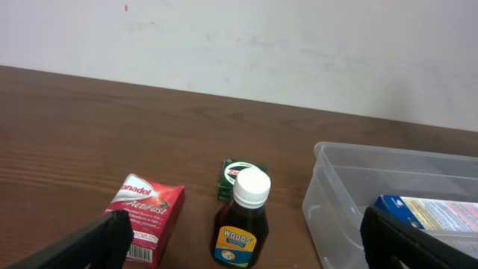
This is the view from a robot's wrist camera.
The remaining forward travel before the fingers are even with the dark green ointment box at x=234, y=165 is 22.0 centimetres.
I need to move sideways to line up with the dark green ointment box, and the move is 0.9 centimetres left.
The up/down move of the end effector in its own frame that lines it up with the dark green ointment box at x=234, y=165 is 11.8 centimetres down.
